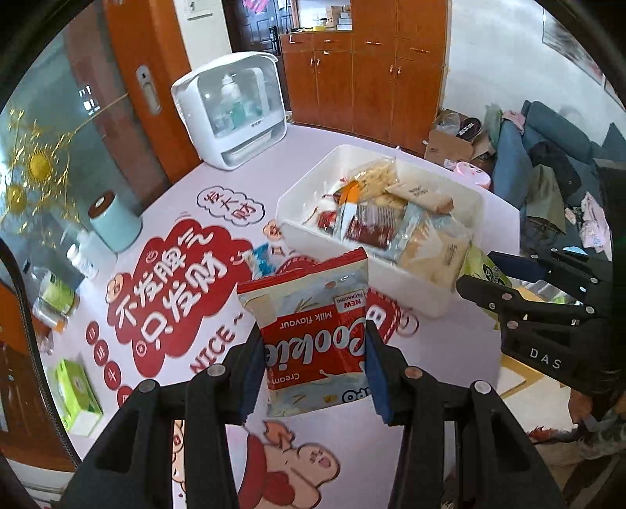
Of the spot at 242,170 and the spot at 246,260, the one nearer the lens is the spot at 246,260.
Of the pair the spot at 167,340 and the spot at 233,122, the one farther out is the spot at 233,122.
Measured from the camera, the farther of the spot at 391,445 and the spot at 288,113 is the spot at 288,113.
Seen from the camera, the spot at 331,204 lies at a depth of 47.1 cm.
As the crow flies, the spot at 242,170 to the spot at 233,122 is 13.6 cm.
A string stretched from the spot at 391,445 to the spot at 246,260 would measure 37.5 cm.
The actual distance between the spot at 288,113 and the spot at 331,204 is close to 265.7 cm.
